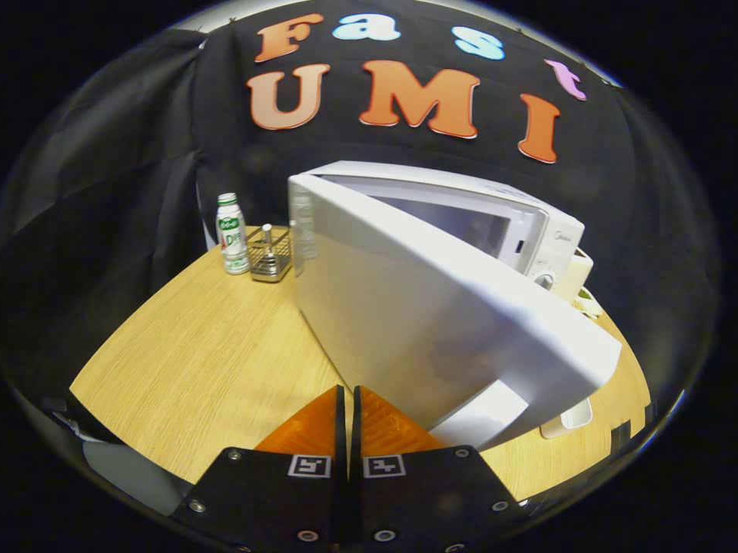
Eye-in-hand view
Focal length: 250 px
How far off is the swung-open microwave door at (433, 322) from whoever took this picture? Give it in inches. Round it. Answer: 5 in
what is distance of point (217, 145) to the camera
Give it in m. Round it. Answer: 0.66 m
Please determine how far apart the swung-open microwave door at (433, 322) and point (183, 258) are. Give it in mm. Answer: 990 mm
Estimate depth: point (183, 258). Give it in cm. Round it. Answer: 78 cm
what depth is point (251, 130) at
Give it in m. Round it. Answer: 0.63 m
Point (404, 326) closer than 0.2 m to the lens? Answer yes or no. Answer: Yes
